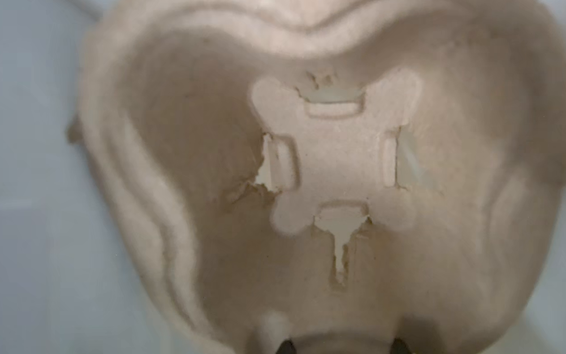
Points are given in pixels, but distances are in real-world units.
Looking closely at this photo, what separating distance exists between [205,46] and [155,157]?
0.026 m

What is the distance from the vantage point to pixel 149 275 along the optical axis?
3.36 inches

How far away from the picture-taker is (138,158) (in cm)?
7.3

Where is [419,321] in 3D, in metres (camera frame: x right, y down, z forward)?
(0.040, 0.040, 0.081)

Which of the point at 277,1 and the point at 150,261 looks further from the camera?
the point at 150,261

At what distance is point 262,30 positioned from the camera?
0.060m

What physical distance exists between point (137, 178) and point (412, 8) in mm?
66

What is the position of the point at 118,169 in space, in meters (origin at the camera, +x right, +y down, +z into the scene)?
(-0.034, -0.001, 0.073)

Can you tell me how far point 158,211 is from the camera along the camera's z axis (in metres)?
0.079

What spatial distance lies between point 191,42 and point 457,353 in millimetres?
96

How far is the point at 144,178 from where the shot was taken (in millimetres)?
75

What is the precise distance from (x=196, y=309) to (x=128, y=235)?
25 millimetres

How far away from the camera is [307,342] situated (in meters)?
0.085

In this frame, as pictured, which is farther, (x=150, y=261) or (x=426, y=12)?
(x=150, y=261)

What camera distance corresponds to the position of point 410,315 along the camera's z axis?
0.083 m

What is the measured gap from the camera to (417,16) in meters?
0.053

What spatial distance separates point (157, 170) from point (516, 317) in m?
0.095

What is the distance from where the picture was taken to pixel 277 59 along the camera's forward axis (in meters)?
0.064

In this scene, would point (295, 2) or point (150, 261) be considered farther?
point (150, 261)

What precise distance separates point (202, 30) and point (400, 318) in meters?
0.085

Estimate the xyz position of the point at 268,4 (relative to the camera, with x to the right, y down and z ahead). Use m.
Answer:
(-0.002, -0.029, 0.056)
